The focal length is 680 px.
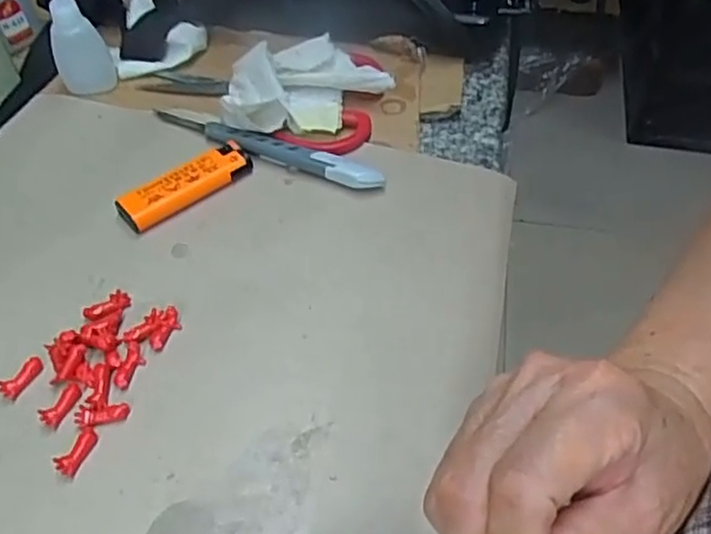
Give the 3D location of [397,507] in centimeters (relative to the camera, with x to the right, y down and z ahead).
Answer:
(1.8, 10.4, 29.3)

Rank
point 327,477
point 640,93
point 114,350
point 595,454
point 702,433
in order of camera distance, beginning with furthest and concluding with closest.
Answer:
1. point 640,93
2. point 114,350
3. point 327,477
4. point 702,433
5. point 595,454

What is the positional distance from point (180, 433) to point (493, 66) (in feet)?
1.15

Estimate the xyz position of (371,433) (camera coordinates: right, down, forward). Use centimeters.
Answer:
(0.8, 7.8, 31.8)

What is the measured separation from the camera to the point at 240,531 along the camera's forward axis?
0.950 ft

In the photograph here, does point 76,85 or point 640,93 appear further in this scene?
point 640,93

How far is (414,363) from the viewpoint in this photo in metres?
0.34

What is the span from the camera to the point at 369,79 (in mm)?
442

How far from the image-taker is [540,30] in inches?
63.67

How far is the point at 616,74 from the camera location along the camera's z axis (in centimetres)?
162.1

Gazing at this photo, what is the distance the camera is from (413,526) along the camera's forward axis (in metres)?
0.29

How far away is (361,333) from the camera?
1.154ft

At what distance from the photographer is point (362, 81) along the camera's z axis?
0.44m

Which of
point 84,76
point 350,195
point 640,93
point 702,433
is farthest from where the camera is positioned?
point 640,93

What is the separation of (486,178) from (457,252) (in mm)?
61

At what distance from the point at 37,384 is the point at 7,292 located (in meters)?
0.16

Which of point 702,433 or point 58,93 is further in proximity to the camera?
point 58,93

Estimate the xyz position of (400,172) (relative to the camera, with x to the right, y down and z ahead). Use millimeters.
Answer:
(28, -59, 420)

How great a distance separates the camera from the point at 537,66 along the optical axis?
5.444 ft

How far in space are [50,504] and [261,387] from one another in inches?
4.06

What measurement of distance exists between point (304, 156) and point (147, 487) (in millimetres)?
208

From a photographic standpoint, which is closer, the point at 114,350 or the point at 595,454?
the point at 595,454

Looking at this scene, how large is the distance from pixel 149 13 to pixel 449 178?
0.25 metres
